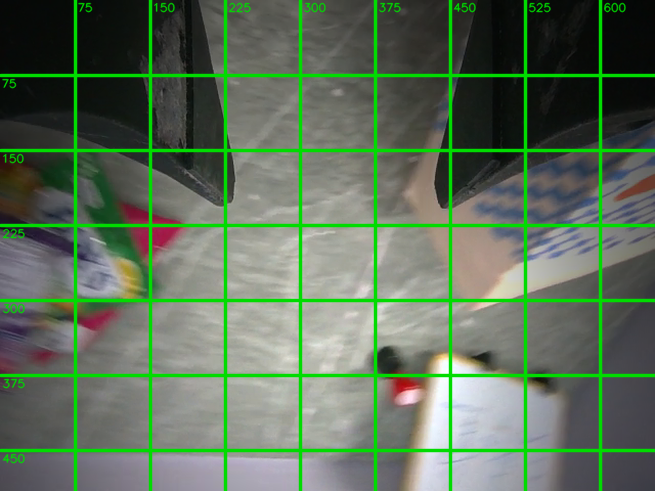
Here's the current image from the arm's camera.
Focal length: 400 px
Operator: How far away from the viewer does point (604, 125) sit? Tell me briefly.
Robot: Close to 2.9 inches.
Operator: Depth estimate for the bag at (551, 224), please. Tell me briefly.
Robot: Maybe 10.5 inches.
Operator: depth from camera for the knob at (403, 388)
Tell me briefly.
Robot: Estimated at 18.9 inches.
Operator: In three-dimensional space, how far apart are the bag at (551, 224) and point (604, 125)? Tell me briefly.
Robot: Roughly 8.6 inches.
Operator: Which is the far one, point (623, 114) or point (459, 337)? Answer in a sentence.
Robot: It would be point (459, 337).
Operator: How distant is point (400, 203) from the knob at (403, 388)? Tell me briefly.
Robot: Close to 8.7 inches.
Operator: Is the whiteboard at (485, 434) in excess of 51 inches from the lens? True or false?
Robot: false
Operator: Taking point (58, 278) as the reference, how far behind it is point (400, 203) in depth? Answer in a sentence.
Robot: Point (400, 203) is 5.4 inches farther back.
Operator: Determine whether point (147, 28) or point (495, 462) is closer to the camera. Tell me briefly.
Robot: Point (147, 28).
